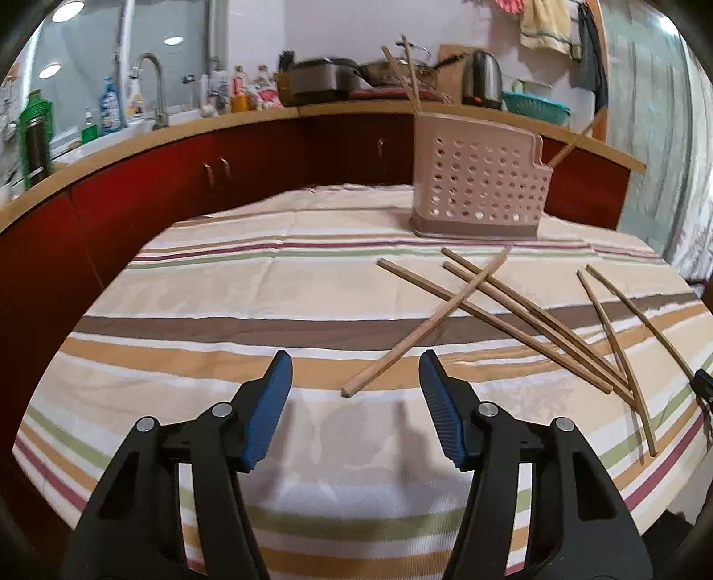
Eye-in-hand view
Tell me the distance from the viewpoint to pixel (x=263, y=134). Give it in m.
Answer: 0.731
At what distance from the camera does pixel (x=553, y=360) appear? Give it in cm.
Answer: 16.4
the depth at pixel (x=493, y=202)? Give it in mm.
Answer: 290
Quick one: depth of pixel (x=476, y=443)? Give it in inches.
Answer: 2.5
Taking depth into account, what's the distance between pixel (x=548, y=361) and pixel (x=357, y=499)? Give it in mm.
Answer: 162
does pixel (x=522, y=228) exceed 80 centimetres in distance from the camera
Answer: Nope.
